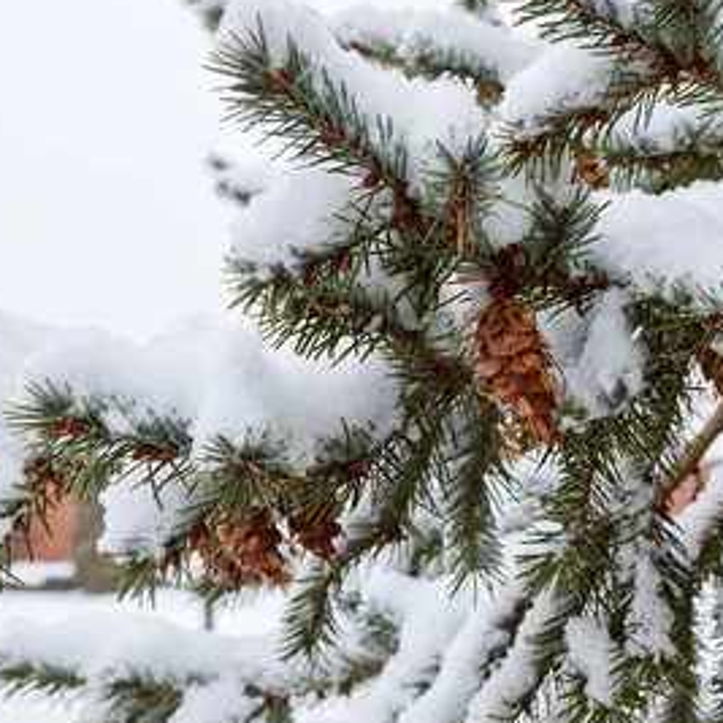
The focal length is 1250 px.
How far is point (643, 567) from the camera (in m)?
0.70
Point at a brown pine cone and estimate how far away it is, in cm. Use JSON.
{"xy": [515, 364], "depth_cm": 52.3}
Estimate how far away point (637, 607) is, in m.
0.69
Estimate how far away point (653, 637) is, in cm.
67.0
